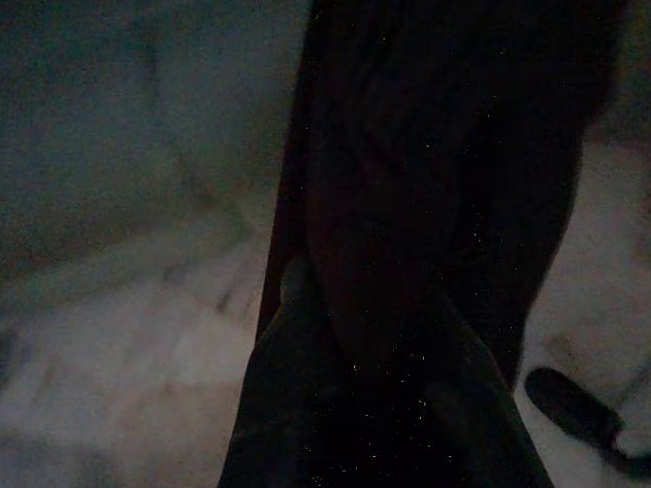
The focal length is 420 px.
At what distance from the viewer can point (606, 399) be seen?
1.968 ft

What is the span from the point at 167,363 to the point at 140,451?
0.489ft

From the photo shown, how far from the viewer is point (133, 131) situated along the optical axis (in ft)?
1.453

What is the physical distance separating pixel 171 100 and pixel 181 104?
0.036 feet

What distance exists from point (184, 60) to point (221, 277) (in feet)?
1.461

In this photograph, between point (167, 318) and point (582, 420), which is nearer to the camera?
point (582, 420)

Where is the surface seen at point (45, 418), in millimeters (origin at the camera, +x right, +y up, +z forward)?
(-535, -334, 802)

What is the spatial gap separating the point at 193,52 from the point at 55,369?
0.712 m

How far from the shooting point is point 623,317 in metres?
0.637

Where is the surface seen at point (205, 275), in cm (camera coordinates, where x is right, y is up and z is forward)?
(-23.3, -6.3, 81.9)

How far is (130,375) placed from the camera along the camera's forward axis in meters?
0.783

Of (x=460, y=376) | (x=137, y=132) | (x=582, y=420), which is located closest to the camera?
(x=460, y=376)

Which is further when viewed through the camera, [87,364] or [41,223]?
[87,364]

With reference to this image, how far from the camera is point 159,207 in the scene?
19.69 inches

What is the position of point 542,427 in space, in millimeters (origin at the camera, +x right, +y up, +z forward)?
(312, -265, 597)

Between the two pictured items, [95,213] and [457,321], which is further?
[95,213]

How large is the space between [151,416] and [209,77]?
595 mm

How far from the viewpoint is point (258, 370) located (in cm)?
6.1

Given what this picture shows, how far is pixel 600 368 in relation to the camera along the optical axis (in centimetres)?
61.6

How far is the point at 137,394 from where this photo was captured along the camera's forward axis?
30.07 inches

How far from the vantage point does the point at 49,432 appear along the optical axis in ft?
2.590

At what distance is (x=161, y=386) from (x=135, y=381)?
2.28 inches

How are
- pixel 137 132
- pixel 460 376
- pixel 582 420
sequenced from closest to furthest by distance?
pixel 460 376 < pixel 137 132 < pixel 582 420
